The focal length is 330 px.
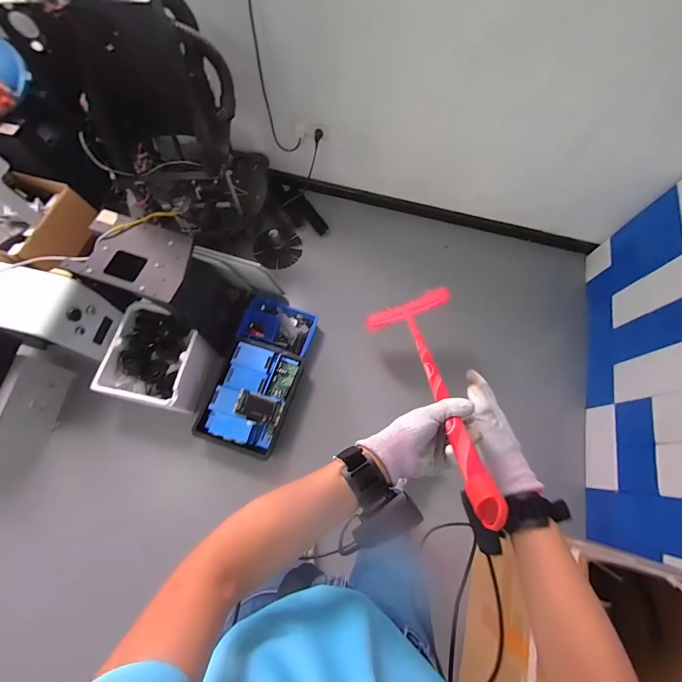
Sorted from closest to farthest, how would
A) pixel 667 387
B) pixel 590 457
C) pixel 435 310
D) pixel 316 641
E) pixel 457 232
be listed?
pixel 316 641 → pixel 667 387 → pixel 590 457 → pixel 457 232 → pixel 435 310

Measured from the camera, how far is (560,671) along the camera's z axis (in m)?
0.300

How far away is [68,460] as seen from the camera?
1273 millimetres

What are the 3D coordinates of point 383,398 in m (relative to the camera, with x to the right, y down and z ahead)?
(0.165, 0.223, 1.303)

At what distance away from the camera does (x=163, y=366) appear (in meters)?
1.224

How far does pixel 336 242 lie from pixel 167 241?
859 millimetres

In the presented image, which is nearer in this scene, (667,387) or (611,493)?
(667,387)

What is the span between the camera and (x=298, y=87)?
1270 mm

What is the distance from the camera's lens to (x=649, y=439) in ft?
3.335

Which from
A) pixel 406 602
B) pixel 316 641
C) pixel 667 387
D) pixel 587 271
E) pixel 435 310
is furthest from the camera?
pixel 435 310

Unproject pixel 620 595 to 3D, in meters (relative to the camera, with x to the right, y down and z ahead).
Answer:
(0.769, 0.700, 0.918)

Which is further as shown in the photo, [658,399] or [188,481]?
[188,481]

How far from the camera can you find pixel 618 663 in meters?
0.282

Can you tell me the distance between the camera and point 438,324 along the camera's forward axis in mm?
2014

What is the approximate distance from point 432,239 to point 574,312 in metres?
0.773

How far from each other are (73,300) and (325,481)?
1.147 metres

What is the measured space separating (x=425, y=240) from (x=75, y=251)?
160.1 centimetres

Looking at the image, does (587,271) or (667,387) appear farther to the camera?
(587,271)

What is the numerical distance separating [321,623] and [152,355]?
1172 mm

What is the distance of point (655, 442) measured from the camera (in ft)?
3.274

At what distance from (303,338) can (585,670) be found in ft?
3.838

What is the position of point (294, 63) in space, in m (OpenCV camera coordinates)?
(-0.169, -0.998, 1.201)

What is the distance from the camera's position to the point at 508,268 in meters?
1.754
